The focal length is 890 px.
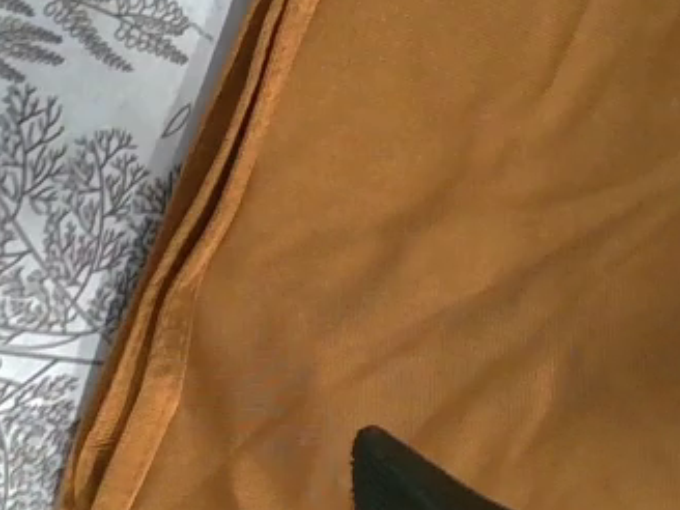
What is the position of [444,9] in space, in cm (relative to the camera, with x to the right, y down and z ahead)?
(1.8, -4.6, 17.6)

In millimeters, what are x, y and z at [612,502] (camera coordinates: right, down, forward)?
(80, 75, 280)

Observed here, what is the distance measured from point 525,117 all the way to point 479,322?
0.164 feet

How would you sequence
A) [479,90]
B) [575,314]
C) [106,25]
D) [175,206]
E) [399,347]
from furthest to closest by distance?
[575,314] > [399,347] > [479,90] > [175,206] > [106,25]

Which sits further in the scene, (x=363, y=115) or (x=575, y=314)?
(x=575, y=314)

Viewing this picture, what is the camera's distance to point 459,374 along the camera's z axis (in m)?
0.23

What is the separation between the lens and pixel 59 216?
15.9 cm

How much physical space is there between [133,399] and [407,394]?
0.07 meters

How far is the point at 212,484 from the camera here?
0.676 feet

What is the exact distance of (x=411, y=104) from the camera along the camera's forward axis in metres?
0.18

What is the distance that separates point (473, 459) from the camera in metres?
0.24

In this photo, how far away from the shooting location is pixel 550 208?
0.21m

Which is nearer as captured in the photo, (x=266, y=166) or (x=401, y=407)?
(x=266, y=166)

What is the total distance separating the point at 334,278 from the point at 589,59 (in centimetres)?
6.8

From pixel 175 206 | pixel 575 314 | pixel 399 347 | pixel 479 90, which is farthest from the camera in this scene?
pixel 575 314

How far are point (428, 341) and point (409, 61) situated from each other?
69 millimetres

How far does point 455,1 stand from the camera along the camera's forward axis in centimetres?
17.6

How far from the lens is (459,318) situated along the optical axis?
216mm

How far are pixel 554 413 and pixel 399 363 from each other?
0.06 m

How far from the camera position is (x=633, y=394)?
0.26 metres

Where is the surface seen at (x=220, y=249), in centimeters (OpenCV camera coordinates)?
(-2.4, -0.1, 17.8)

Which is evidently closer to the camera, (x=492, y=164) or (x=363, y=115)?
(x=363, y=115)

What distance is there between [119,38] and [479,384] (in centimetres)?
12.9
